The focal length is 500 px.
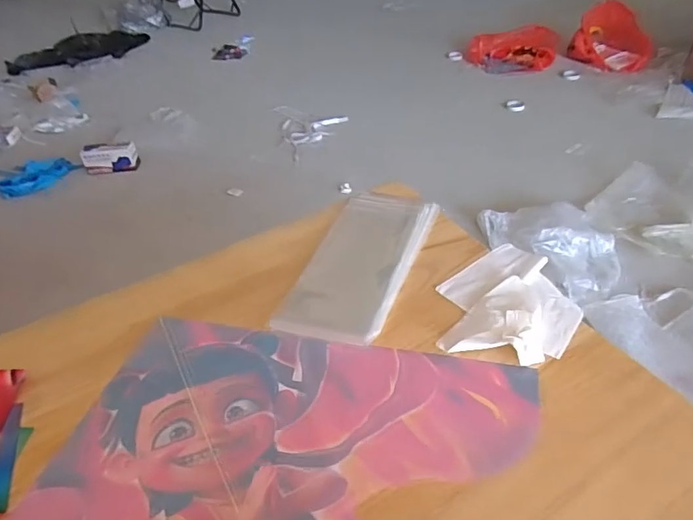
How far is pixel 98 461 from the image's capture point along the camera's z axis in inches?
21.80

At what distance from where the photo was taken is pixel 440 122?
2.114 m

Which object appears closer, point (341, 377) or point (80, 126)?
point (341, 377)

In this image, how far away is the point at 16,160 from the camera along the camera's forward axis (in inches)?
86.51

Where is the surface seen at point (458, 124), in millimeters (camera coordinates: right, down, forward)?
(472, -567, 2080)

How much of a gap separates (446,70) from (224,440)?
2359 mm

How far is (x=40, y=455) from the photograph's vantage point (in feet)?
1.870

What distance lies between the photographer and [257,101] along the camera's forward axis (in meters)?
2.353

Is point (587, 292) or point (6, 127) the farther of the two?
point (6, 127)

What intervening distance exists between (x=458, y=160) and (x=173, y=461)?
163.3cm

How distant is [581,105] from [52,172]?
85.41 inches

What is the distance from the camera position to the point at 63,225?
1560 millimetres

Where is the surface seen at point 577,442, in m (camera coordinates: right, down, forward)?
(0.247, 0.195, 0.521)

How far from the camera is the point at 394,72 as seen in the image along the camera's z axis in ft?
8.344

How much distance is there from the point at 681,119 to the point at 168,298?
5.859 feet

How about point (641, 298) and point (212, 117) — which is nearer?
point (641, 298)

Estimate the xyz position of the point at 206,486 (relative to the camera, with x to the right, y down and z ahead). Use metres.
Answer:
(-0.147, 0.239, 0.524)

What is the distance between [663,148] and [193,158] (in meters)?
1.732

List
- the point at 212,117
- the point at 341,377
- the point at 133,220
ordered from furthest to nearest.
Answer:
the point at 212,117
the point at 133,220
the point at 341,377

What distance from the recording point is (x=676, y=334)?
46.11 inches

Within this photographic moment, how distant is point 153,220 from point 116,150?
1.920 feet

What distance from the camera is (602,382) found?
1.869ft

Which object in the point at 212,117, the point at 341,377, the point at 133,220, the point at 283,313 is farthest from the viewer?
the point at 212,117
